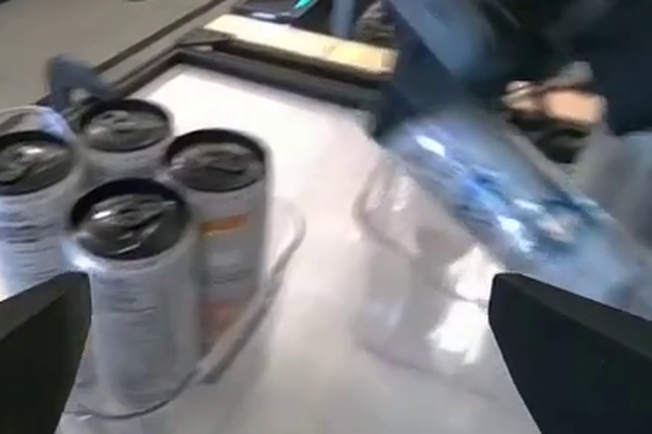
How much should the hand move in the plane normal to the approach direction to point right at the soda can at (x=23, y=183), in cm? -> 11.8 cm left, then 2.7 cm down
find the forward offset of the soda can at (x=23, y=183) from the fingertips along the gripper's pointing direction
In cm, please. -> 15.8 cm
